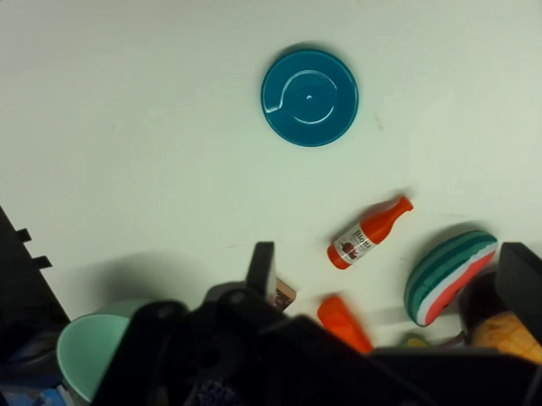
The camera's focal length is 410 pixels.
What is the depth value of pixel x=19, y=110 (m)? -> 0.508 m
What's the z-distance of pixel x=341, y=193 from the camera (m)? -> 0.464 m
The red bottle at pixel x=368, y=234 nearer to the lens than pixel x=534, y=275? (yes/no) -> no
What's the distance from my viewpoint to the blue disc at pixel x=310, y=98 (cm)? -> 42.7 cm
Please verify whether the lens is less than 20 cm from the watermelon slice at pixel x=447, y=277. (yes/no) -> no
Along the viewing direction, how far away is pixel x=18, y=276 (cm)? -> 157.1 cm
